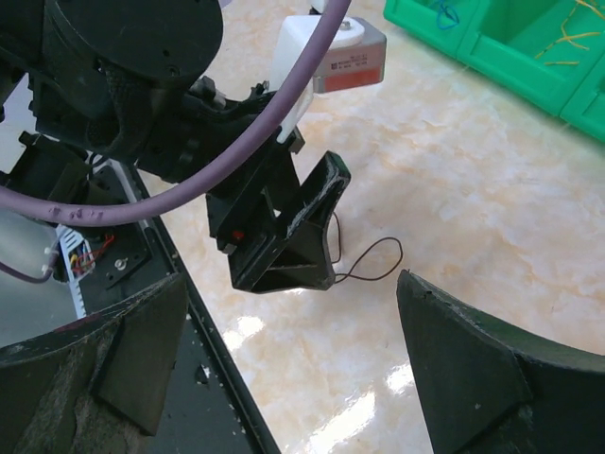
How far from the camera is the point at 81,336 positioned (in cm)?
8.2

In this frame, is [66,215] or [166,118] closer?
[66,215]

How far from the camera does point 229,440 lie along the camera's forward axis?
323mm

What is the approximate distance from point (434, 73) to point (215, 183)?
371 millimetres

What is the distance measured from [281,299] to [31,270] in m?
0.373

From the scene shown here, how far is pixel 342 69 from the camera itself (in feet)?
0.621

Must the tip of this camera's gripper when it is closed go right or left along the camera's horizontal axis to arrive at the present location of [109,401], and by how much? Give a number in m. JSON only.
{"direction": "left", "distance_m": 0.041}

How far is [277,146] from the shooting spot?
0.654 ft

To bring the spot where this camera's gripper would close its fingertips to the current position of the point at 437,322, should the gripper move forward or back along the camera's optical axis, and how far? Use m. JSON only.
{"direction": "back", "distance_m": 0.041}

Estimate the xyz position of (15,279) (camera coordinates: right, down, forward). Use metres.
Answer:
(-0.408, 0.070, 0.520)

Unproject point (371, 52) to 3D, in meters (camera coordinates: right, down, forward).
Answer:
(0.035, -0.090, 0.187)

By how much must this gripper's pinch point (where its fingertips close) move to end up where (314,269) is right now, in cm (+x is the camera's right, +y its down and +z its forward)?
(1.2, 0.7, 10.8)

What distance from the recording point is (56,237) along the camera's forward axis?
0.525 m

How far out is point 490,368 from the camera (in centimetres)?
7.9

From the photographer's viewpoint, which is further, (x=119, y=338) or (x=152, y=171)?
(x=152, y=171)

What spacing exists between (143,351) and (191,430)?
0.282 metres

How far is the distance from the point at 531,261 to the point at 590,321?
57 millimetres

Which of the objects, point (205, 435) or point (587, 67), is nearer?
point (587, 67)

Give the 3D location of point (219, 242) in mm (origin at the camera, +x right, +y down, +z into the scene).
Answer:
(-53, 8, 236)

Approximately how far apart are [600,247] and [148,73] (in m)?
0.334

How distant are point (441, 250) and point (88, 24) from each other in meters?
0.298

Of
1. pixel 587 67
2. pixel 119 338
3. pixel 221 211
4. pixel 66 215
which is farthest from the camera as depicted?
pixel 587 67

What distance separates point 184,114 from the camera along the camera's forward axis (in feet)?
0.640

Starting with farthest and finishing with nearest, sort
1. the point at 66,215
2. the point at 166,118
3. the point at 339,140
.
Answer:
the point at 339,140
the point at 166,118
the point at 66,215

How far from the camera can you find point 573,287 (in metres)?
0.281

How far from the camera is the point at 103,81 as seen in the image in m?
0.135

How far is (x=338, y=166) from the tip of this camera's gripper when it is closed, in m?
0.070
